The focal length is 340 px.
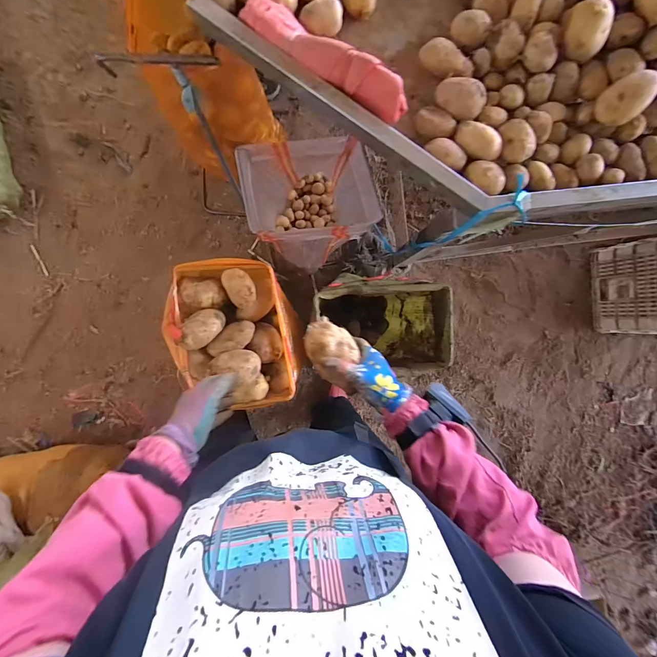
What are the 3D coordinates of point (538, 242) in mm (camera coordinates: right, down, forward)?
(816, -337, 1287)

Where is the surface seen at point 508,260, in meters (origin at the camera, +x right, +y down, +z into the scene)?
(0.783, -0.296, 1.446)

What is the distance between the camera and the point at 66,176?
1290 millimetres

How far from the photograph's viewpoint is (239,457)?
0.460 m

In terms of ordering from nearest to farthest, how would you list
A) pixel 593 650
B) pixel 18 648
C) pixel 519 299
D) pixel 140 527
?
pixel 593 650
pixel 18 648
pixel 140 527
pixel 519 299

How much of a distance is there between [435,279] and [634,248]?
80.6 cm

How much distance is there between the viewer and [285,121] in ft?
4.387

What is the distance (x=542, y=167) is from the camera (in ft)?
1.806

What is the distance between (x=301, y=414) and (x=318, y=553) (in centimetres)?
116.5

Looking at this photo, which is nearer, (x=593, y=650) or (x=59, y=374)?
(x=593, y=650)

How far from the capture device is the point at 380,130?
531 millimetres

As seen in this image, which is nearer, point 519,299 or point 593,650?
point 593,650

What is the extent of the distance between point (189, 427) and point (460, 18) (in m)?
0.761

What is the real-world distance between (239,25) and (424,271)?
1085mm

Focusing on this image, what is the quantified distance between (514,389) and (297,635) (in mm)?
1569

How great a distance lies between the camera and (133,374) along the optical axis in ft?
4.429

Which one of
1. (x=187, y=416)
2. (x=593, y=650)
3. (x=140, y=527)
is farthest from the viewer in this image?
(x=187, y=416)

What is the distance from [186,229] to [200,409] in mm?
1042

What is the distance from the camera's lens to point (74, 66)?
50.62 inches

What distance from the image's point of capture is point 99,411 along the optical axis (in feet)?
4.356

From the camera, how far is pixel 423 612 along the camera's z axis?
0.225 m

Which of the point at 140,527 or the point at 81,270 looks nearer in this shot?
the point at 140,527

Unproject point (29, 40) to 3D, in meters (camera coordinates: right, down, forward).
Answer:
(-1.106, -1.067, 1.265)
